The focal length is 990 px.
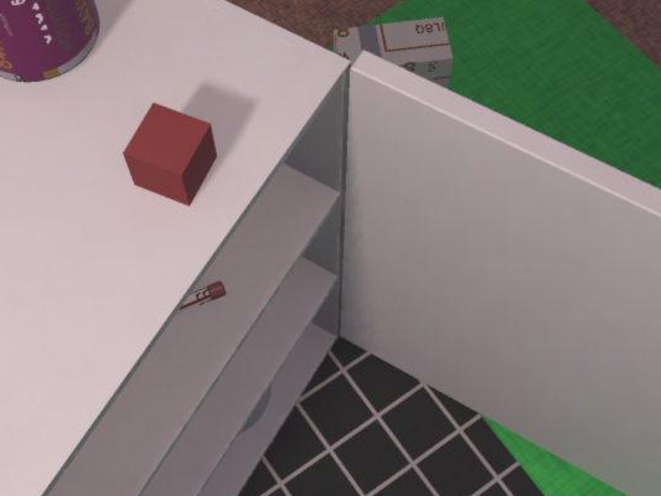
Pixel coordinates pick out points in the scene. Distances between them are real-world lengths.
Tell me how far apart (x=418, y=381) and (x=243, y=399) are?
0.20m

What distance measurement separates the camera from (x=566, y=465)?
0.82 meters

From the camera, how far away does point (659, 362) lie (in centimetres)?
59.0

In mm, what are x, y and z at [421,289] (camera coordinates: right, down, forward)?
(63, 29, 688)

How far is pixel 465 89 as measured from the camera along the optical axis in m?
0.98

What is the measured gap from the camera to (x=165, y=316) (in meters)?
0.45

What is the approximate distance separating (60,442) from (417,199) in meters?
0.26

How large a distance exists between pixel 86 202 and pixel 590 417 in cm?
41.6

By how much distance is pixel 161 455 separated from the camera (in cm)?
55.1

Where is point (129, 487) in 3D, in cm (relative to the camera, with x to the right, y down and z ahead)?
(-11.1, 13.2, 54.3)

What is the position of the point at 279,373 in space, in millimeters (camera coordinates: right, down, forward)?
(-44, 108, 846)

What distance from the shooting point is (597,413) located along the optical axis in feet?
2.31

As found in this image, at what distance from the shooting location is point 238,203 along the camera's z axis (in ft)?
1.54

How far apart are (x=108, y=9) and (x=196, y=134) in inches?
4.55

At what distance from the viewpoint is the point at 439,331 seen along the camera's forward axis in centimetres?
73.4

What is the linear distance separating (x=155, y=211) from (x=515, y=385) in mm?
371

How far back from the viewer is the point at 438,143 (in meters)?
0.52
